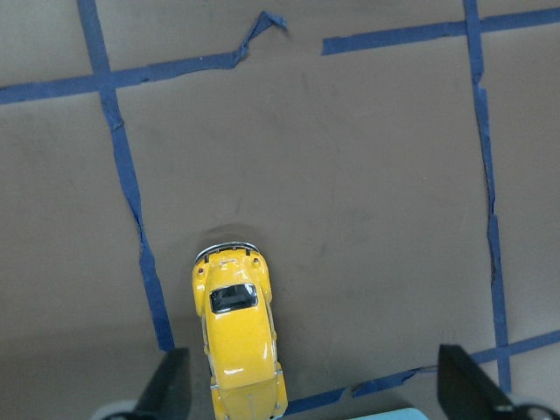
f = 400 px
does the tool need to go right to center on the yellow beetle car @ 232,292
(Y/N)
N
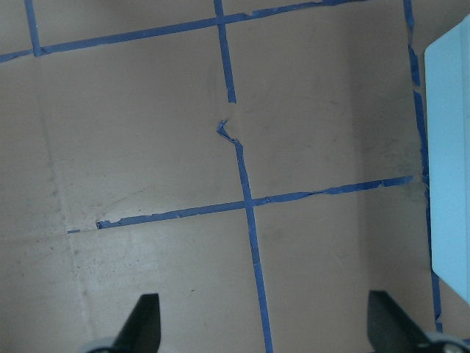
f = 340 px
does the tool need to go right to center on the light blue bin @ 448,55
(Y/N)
Y
